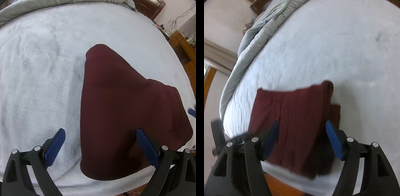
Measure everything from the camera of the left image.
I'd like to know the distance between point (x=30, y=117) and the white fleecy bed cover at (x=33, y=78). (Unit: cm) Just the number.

7.7

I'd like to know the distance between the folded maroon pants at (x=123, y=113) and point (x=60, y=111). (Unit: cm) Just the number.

10.1

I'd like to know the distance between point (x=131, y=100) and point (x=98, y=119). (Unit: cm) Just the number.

5.8

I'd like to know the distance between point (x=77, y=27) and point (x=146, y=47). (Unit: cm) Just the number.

33.9

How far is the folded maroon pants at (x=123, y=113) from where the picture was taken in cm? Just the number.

12.8

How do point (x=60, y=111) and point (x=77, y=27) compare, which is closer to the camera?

point (x=60, y=111)

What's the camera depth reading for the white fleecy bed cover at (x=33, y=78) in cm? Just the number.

14.8

